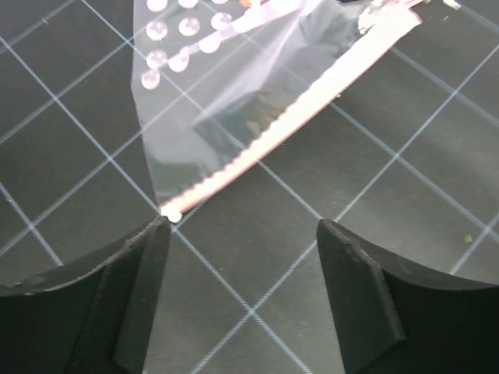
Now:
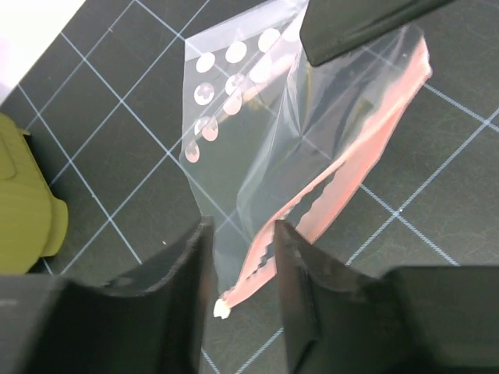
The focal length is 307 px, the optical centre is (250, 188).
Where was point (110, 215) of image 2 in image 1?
[31, 222]
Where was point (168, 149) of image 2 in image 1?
[110, 155]
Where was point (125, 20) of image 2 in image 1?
[65, 15]
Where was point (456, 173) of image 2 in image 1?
[376, 195]
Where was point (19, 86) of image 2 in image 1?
out of view
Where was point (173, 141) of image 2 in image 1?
[116, 147]
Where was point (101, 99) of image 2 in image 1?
[28, 93]
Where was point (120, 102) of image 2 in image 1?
[53, 100]
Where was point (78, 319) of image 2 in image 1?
on the gripper
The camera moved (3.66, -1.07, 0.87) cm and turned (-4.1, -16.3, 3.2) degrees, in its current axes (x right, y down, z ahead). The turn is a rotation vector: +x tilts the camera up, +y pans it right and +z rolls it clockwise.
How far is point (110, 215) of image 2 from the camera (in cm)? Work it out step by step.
Match in image 1: (31, 222)
Lens distortion: small
Without the rotation = (31, 222) rotated by (4.1, 16.3, -3.2) degrees = (145, 205)
Disparity in x = 145 − 110 = 35 px
Pixels from centre = 145 − 250 = -105 px
Depth = (focal length × move right − pixels from centre × move ahead) ÷ disparity = (307 × 3.66 − (-105) × 0.87) ÷ 35 = (1123.62 − (-91.35)) ÷ 35 = 1214.97 ÷ 35 = 34.7 cm
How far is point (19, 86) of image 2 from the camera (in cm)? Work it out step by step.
Match in image 1: out of view, so can't triangulate
Depth ≈ 46.3 cm
